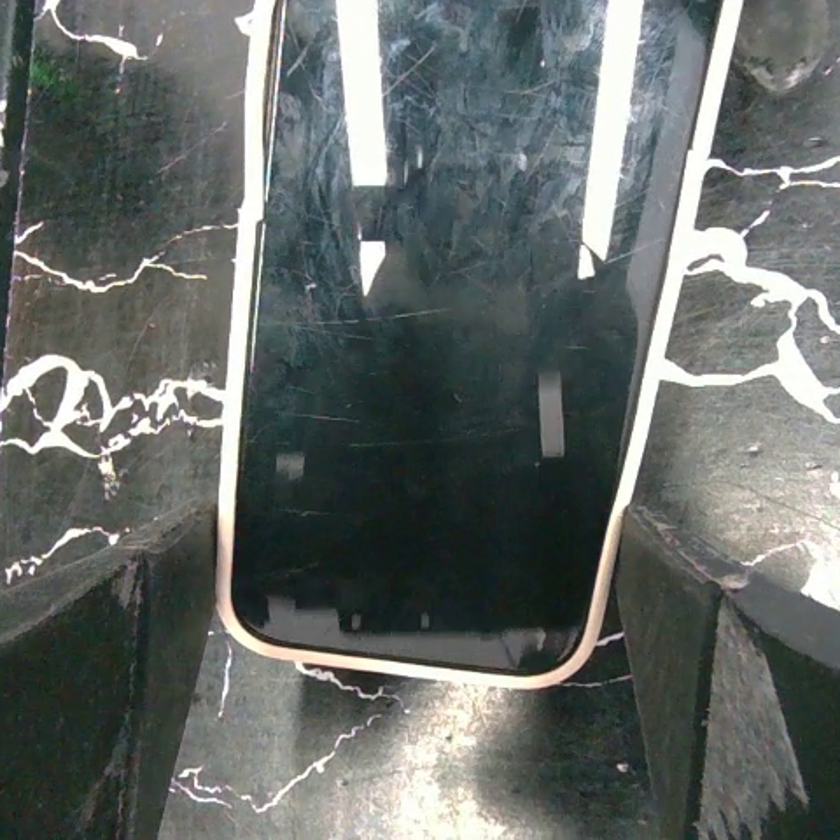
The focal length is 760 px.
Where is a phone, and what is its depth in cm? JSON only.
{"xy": [448, 275], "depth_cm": 12.9}
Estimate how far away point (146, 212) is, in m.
0.205
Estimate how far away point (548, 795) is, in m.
0.155
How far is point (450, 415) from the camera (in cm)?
13.2
